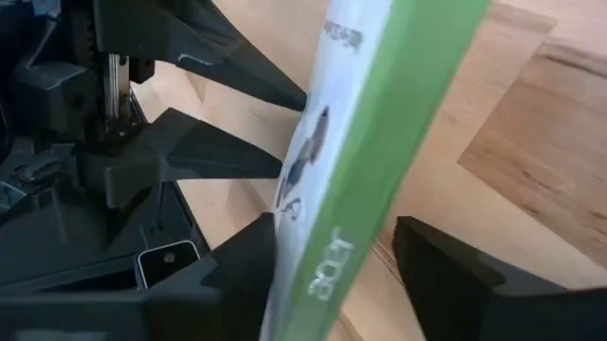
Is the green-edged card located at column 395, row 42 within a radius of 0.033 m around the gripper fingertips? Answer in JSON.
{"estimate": false}

